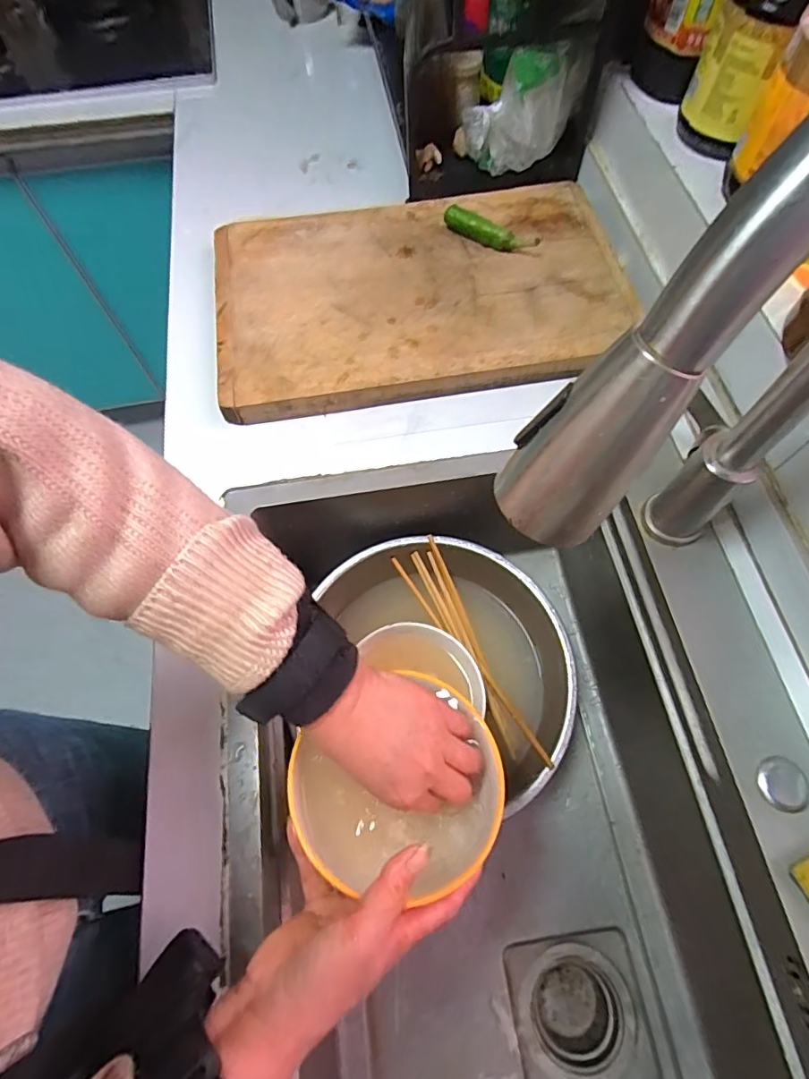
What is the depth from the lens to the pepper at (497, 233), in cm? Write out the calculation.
Opposite edges: (444, 211), (534, 247)
True size parallel to the image plane ≈ 11.3 cm
Size in pixels = √((534 - 444)² + (247 - 211)²) = 97 px
Focal length ≈ 510 px
Distance = focal length × true size / size in pixels = 510 × 11.3 / 97 = 59.4 cm
